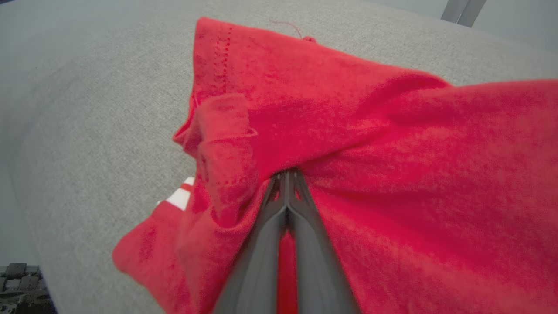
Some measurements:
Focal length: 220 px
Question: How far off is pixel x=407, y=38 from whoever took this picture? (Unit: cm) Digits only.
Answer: 21

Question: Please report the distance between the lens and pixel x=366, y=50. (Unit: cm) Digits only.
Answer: 19

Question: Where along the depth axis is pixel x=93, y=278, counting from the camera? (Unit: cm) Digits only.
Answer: 11

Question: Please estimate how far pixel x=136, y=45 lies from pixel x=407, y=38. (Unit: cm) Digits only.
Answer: 29

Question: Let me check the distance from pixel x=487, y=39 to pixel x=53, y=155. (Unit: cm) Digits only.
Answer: 42

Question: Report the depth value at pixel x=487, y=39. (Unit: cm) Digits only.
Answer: 21

